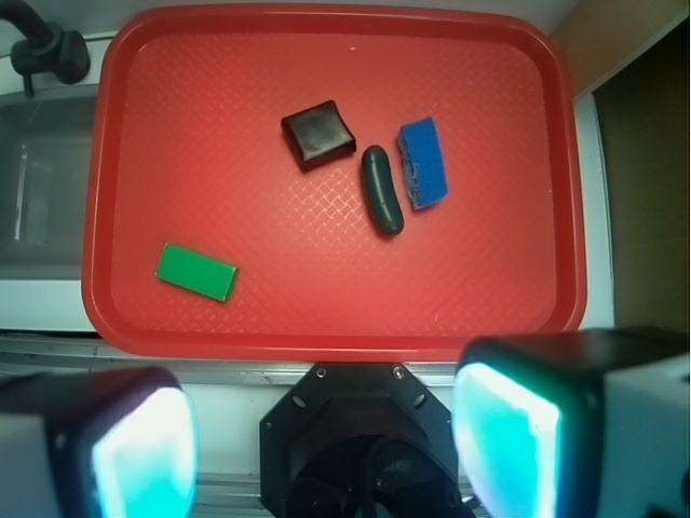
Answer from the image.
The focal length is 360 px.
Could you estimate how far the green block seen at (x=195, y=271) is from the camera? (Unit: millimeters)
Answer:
The green block seen at (x=195, y=271) sits about 278 millimeters away.
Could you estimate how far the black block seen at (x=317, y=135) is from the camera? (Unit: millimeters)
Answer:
The black block seen at (x=317, y=135) sits about 276 millimeters away.
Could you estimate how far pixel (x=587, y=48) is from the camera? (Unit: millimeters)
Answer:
Pixel (x=587, y=48) sits about 274 millimeters away.
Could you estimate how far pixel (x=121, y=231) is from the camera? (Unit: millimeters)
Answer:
Pixel (x=121, y=231) sits about 291 millimeters away.
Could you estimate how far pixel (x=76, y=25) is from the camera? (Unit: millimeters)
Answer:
Pixel (x=76, y=25) sits about 300 millimeters away.
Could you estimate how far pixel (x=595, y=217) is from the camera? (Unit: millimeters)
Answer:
Pixel (x=595, y=217) sits about 301 millimeters away.
